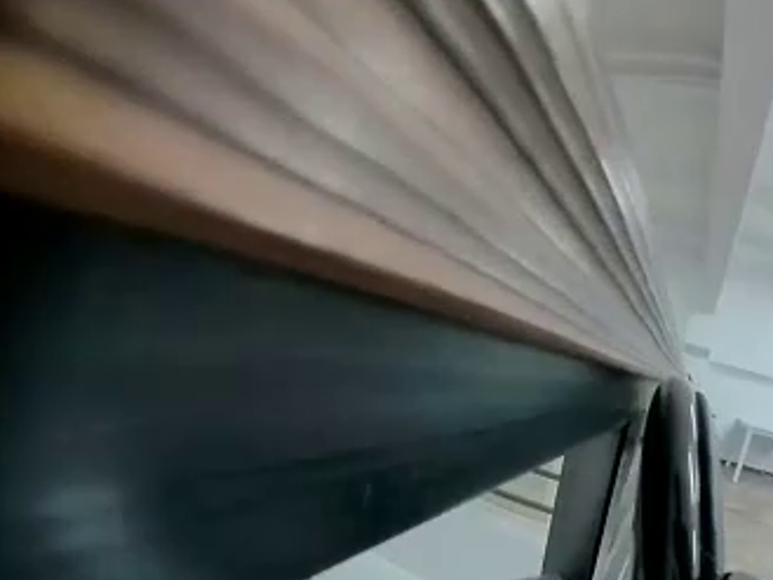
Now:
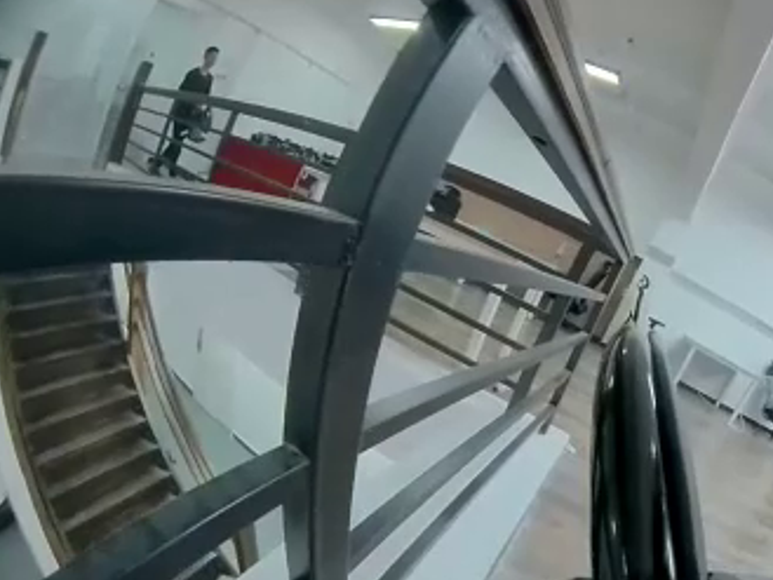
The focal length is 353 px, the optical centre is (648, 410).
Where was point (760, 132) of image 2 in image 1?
[759, 213]
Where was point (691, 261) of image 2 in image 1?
[726, 348]
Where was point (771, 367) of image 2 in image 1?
out of view
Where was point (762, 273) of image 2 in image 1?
out of view
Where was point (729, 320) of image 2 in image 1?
out of view
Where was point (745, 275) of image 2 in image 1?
out of view
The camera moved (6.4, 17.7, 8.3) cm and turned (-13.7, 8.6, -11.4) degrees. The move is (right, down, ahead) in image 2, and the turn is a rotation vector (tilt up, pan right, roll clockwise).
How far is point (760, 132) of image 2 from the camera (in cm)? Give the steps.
Same point in image 1: (759, 213)
Lens distortion: too large to triangulate
Depth by eye: about 336.6 cm
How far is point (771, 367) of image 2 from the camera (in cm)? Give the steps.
Same point in image 1: out of view, so can't triangulate
Depth by eye: about 516.1 cm
